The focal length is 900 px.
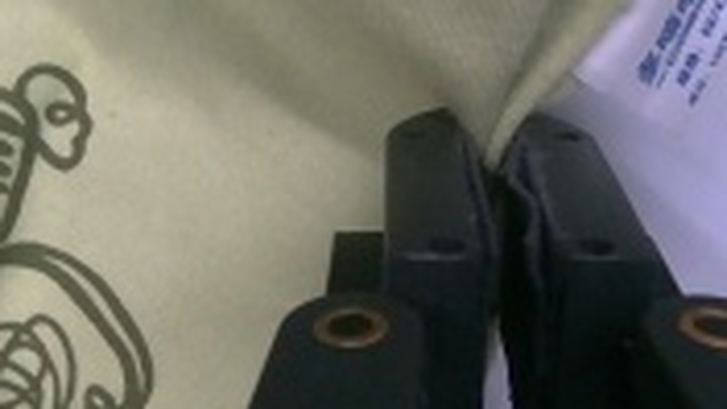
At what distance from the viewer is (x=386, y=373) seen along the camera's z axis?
0.068m

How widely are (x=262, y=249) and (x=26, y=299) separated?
0.029 metres

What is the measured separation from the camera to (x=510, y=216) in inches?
3.80

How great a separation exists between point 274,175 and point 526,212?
0.124 ft

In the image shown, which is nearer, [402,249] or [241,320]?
[402,249]

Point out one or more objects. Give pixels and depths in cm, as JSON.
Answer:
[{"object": "small white sewn-in care label", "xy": [696, 10], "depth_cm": 10.3}]

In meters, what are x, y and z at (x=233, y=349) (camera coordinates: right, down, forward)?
(-0.015, 0.017, 0.109)

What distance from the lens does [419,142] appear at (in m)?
0.101

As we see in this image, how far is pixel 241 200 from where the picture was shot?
0.376 ft

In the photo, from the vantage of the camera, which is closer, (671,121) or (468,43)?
(468,43)

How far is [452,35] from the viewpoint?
0.101m

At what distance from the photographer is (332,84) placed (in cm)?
11.6

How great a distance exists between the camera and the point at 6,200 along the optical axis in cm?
11.9

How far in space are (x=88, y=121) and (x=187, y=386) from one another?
0.124ft

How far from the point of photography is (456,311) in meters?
0.080

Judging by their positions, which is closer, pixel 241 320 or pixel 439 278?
pixel 439 278

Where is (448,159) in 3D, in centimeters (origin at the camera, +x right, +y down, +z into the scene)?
(0.9, -0.5, 9.6)

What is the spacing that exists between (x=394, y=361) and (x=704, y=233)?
0.244ft
